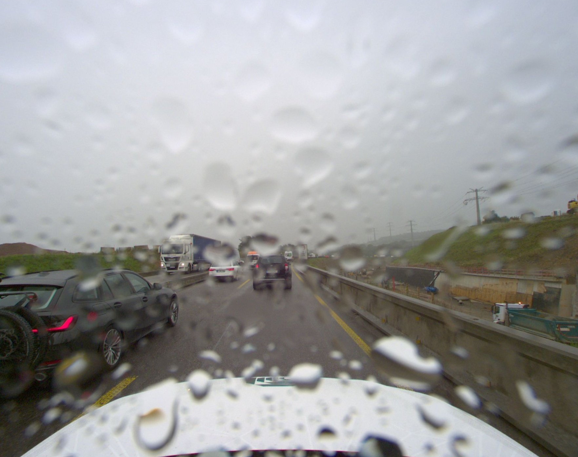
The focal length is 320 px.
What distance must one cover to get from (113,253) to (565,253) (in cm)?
6835

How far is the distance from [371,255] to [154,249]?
2296 inches

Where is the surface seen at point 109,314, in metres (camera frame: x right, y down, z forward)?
(-2.57, 1.20, 4.25)

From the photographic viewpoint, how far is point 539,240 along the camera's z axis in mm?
62623

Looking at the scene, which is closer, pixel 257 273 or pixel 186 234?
pixel 257 273

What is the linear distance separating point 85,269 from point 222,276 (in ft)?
47.7

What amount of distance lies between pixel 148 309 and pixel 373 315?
4936mm

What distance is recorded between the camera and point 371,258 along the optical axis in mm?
7780

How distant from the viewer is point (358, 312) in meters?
8.70

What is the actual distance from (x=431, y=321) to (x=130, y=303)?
4.55 m

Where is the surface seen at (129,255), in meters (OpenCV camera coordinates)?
(-23.21, 3.93, 44.26)

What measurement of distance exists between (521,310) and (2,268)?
44880 mm

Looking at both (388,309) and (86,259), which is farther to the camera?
(86,259)

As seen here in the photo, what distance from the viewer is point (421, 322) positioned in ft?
14.9

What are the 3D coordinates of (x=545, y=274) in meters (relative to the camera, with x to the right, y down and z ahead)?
(38.31, 7.09, 50.54)

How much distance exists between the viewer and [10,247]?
4175 cm

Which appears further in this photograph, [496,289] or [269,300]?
[496,289]

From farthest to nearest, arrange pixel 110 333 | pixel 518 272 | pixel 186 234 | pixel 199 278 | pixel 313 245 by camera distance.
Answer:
pixel 518 272 → pixel 313 245 → pixel 186 234 → pixel 199 278 → pixel 110 333

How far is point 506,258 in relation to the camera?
215 feet

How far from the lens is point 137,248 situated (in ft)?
178

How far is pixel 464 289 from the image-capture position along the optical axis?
70.0 metres

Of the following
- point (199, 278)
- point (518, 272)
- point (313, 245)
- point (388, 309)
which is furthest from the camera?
point (518, 272)

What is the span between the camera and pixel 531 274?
5333cm
